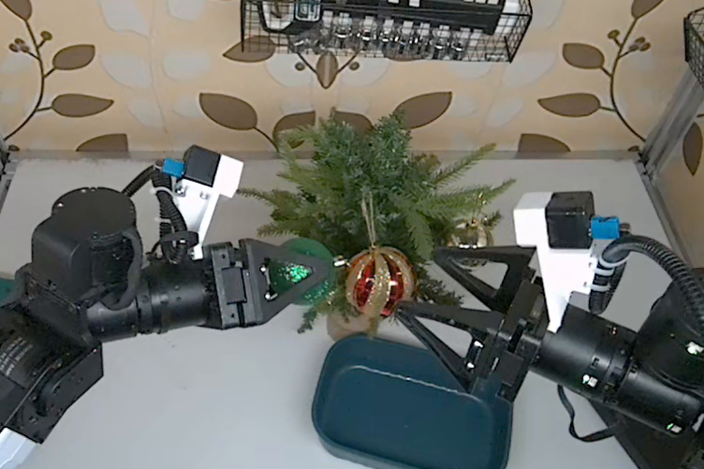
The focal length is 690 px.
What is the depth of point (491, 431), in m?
0.91
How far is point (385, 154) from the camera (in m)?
0.72
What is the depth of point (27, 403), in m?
0.43
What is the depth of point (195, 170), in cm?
55.5
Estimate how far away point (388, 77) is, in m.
1.14
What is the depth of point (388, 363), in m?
0.96
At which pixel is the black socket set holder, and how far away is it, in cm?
(385, 7), 84.9 cm
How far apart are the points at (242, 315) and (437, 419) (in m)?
0.50
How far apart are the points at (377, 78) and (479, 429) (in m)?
0.58
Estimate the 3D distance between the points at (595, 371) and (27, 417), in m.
0.38
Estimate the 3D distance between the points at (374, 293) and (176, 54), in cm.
59.2
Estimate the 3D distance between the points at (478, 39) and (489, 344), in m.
0.54
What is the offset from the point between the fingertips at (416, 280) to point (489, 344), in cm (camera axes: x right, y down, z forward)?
3.3, 3.7, -8.2
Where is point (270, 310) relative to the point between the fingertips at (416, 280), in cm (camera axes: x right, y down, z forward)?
-11.5, 2.1, -2.0
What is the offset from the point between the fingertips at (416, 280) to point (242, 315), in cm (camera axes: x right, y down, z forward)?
-13.6, 2.5, -2.1
